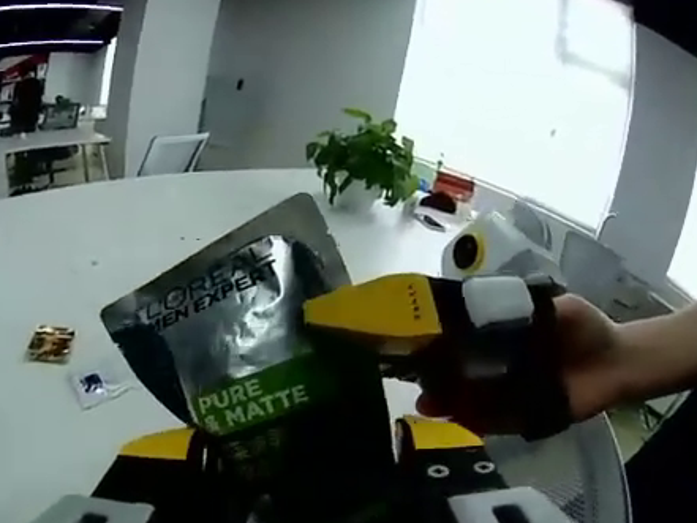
What's the camera depth reading for the foil sachet located at <255, 353>?
[A] 0.03 metres
[B] 0.11 metres
[C] 0.05 metres
[B]
Estimate how far from the lens the point at <109, 100> is.
[A] 2.24 metres
[B] 1.05 metres
[C] 0.23 metres
[D] 0.49 metres
[A]
Determine the distance from the potted plant located at <365, 158> to the foil sachet located at <255, 353>.
[A] 0.97 metres
[B] 0.67 metres
[A]
